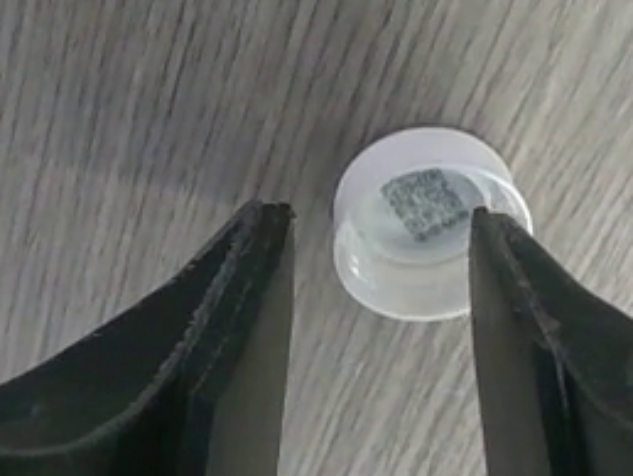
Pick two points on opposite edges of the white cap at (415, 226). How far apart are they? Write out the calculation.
True span: about 3.3 cm
Opposite edges: (358, 297), (484, 143)
Apparent span = sqrt((484 - 358)^2 + (297 - 143)^2) = 199 px
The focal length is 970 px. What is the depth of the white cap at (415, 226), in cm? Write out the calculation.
Depth = focal length * true span / apparent span = 970 * 3.3 / 199 = 16.1 cm
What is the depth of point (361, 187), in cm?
15.2
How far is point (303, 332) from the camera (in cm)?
17.1
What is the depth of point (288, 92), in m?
0.146
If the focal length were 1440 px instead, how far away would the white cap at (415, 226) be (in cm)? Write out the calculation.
Depth = focal length * true span / apparent span = 1440 * 3.3 / 199 = 23.9 cm
